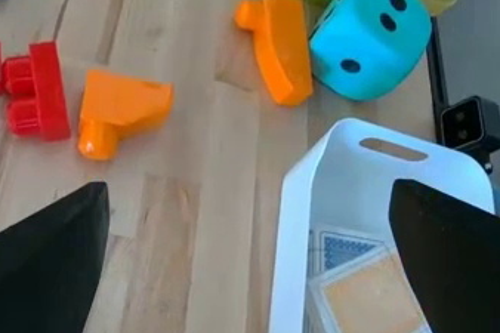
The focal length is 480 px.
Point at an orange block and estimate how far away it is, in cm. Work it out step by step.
Position in the image: (127, 102)
Edges: (80, 112), (160, 125)
Size in pixels = √((160 - 80)² + (125 - 112)²) = 81 px
Physical size ≈ 6.0 cm
Distance from the camera = focal length · physical size / size in pixels = 480 · 6.0 / 81 = 35.6 cm
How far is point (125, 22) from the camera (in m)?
0.401
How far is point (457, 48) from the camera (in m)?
1.846
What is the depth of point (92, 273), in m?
0.095
